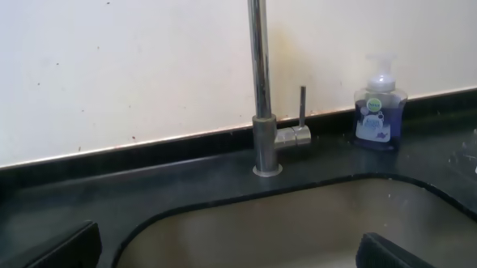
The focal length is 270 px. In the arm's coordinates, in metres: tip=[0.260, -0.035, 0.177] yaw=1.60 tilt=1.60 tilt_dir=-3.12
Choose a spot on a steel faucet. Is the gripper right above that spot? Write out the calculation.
Steel faucet: at (260, 89)
Spot straight below the gripper: below the picture
Error right in the picture ≈ 0.037 m
Error up in the picture ≈ 0.316 m
Picture right, in the arm's axes = (cos(yaw), sin(yaw)) = (cos(1.60), sin(1.60)) = (-0.029, 1.000)
Picture up, in the arm's axes = (-sin(yaw), cos(yaw)) = (-1.000, -0.029)
Move = error right × picture right + error up × picture up = 0.037 × (-0.029, 1.000) + 0.316 × (-1.000, -0.029) = (-0.317, 0.028) m
New position = tip + move = (0.260, -0.035) + (-0.317, 0.028) = (-0.057, -0.007) m
Length of the move = √((-0.317)² + 0.028²) = 0.318 m
Lined up (within 0.02 m)? 0.318 ≥ 0.02, so no
